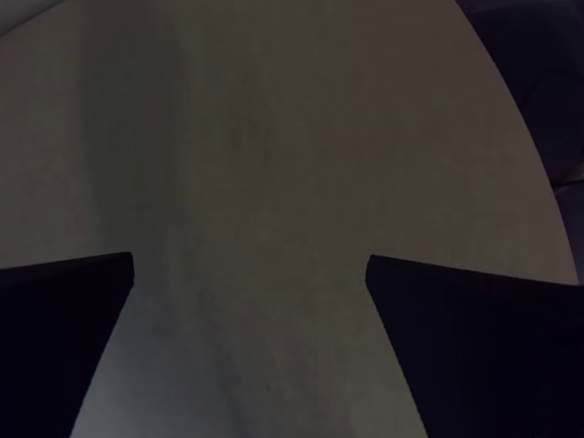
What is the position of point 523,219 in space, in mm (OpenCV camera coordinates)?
(202, 7, 279)

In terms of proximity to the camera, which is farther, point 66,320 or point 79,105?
point 79,105

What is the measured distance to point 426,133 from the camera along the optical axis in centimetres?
29.5

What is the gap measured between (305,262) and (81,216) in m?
0.202

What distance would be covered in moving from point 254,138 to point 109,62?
181 mm

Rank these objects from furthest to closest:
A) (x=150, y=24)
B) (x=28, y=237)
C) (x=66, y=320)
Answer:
(x=150, y=24)
(x=28, y=237)
(x=66, y=320)

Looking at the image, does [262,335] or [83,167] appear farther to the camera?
[83,167]

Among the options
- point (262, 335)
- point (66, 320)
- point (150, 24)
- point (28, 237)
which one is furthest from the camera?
point (150, 24)

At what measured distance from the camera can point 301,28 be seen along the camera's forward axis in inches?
12.43

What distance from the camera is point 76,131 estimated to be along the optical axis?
0.313 meters

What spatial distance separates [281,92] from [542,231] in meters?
0.265

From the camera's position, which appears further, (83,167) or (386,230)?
(83,167)

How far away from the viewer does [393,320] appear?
97 millimetres

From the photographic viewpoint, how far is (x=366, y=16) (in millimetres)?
314

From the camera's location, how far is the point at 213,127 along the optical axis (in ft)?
1.002

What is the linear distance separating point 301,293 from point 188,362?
4.18 inches

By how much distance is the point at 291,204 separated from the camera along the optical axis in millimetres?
292

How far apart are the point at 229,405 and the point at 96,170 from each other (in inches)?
9.30

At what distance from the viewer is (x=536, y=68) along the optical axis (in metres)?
0.962

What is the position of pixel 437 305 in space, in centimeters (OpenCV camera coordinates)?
(3.2, 2.0, 7.7)

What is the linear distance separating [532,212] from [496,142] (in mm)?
70

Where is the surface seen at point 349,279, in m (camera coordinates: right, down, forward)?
(0.045, 0.047, 0.281)

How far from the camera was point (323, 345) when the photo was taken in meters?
0.275
